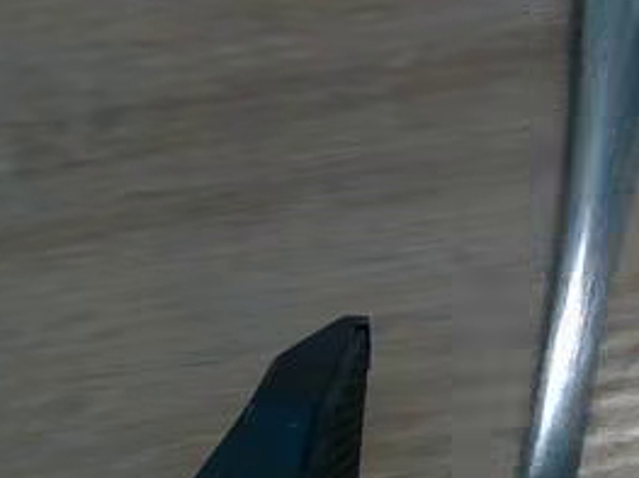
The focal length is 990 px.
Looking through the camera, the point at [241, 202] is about 12.7 cm away.
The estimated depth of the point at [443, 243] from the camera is 11.8 cm.
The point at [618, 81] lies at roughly 11.8 cm from the camera.
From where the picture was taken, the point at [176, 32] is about 14.5 cm away.
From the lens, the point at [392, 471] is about 10.5 cm away.
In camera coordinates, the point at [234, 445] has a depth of 8.2 cm.
